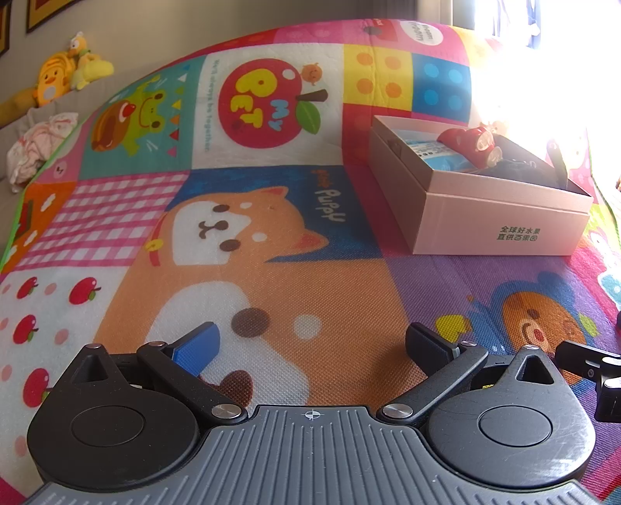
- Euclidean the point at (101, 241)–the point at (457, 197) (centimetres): 31.1
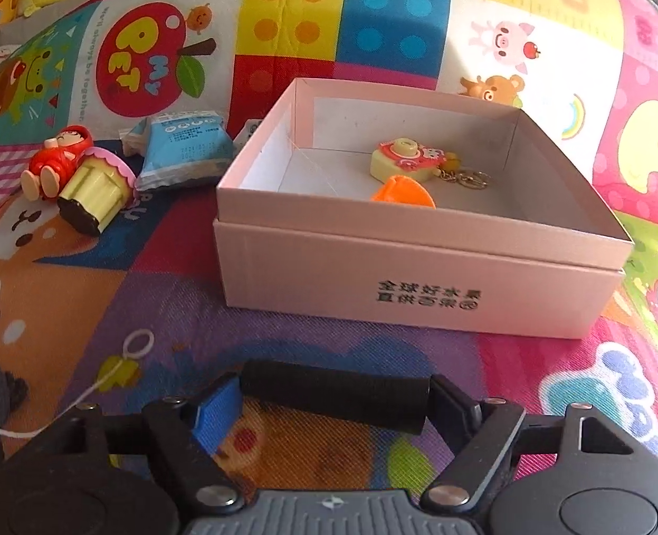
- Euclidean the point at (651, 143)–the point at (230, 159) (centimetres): 46.6
